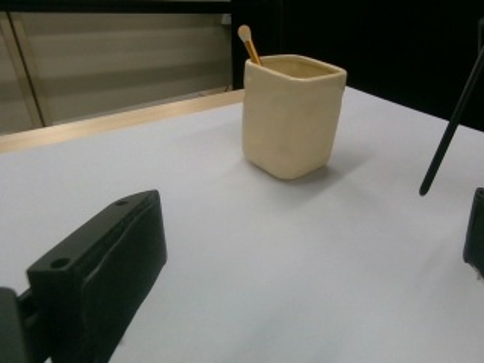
To pick up the cream square cup, how wide is it across, in centimeters? No need to be exact. Number only.

10

how far away is the cream square cup from the camera in this shot
[centimeters] No need to be exact. Number only.

29

Roughly how long would you say the cream square cup is, in centimeters? No need to be exact. Number only.

14

